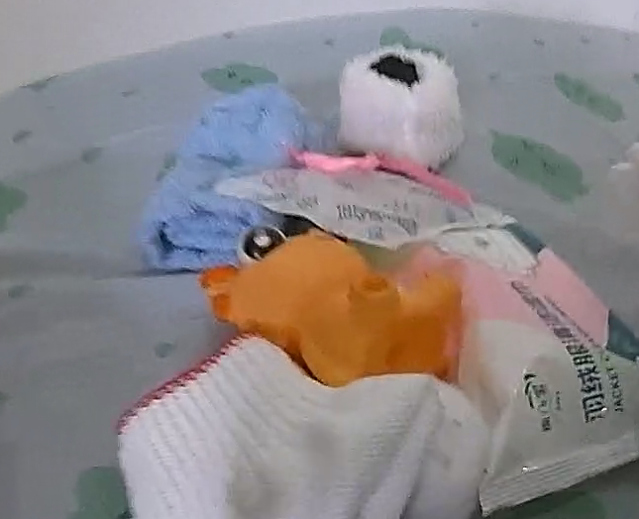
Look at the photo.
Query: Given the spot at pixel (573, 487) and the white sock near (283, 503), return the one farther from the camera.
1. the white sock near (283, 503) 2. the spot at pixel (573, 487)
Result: 2
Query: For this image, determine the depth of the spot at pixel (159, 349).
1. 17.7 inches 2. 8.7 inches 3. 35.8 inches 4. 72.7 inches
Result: 2
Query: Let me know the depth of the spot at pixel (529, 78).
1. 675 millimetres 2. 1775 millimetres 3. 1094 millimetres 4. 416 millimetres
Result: 4
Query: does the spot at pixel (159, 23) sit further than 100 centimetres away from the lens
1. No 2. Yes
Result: 1
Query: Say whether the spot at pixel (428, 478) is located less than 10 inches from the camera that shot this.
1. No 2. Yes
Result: 2
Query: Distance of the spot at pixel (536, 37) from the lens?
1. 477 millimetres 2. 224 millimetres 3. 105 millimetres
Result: 1
